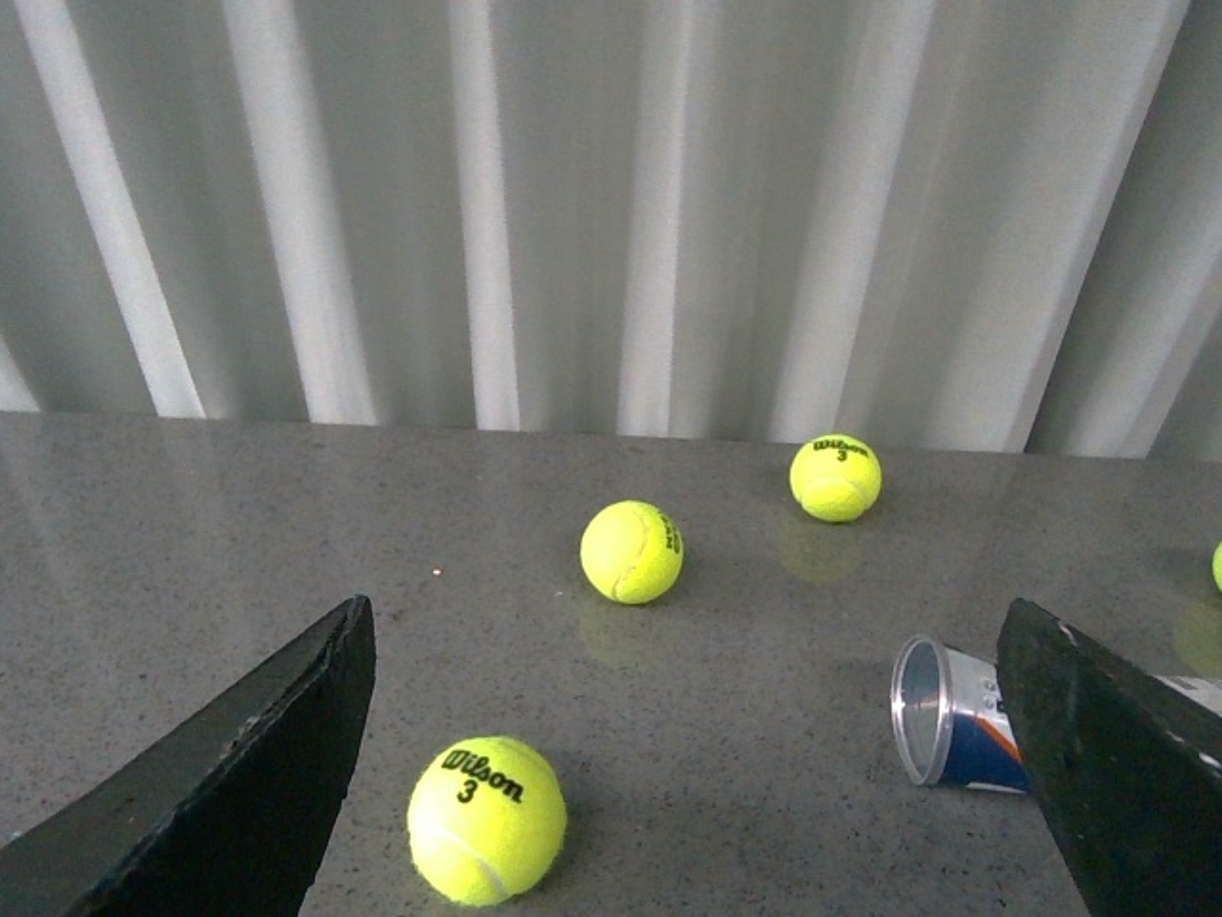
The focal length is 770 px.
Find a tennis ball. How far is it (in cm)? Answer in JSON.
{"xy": [485, 810], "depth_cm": 30.9}
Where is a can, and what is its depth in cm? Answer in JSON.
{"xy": [948, 711], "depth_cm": 36.0}
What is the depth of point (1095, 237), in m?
0.597
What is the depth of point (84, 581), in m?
0.504
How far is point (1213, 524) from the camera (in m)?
0.638
